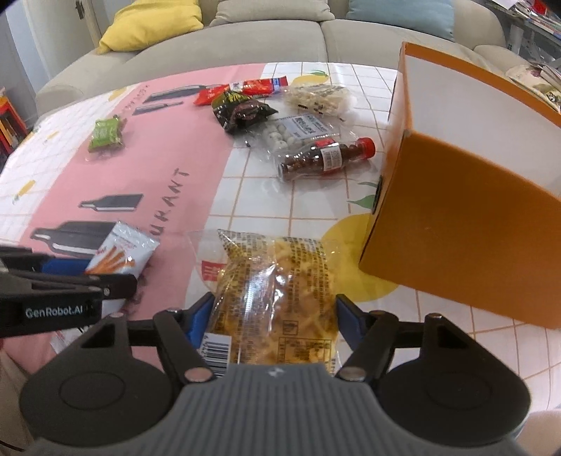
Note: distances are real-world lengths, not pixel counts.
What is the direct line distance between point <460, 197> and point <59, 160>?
~533 mm
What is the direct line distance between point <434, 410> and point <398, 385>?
~12 mm
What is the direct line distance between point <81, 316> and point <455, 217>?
~195 mm
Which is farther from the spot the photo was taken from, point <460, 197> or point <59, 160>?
point <59, 160>
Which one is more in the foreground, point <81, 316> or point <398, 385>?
point <398, 385>
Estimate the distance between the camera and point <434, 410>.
~39 mm
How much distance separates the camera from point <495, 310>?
~145 mm
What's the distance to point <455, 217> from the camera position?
~107 mm
